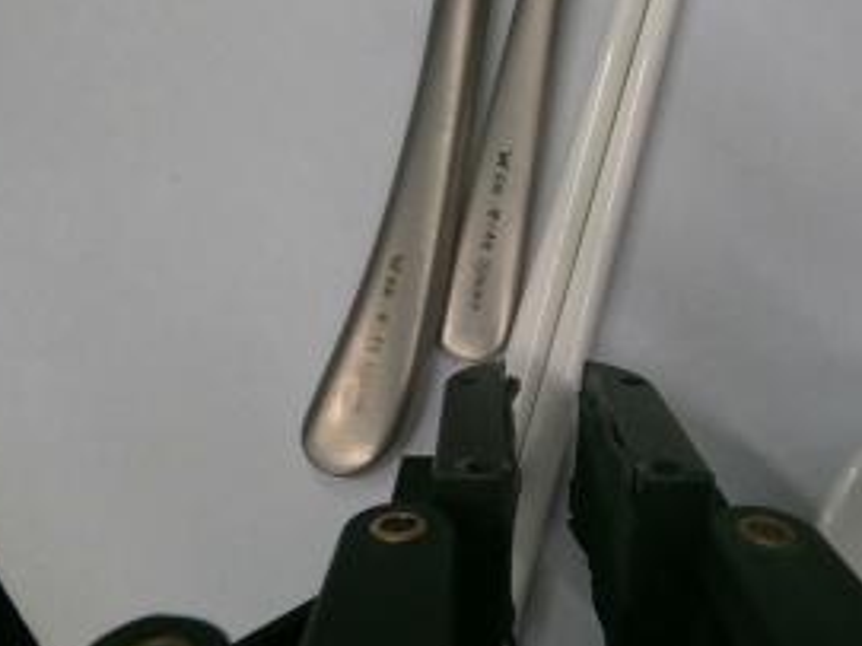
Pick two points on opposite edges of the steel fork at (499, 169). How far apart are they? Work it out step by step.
True span: about 1.1 cm
Opposite edges: (477, 165), (533, 176)
Apparent span = sqrt((533 - 477)^2 + (176 - 165)^2) = 57 px
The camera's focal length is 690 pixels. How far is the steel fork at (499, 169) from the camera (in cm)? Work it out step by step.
Distance from the camera = focal length * true span / apparent span = 690 * 1.1 / 57 = 13.3 cm
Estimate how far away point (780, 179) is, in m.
0.12
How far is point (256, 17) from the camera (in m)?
0.14
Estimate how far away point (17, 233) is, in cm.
14.3
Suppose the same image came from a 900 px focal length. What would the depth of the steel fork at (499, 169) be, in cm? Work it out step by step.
Distance from the camera = focal length * true span / apparent span = 900 * 1.1 / 57 = 17.4 cm
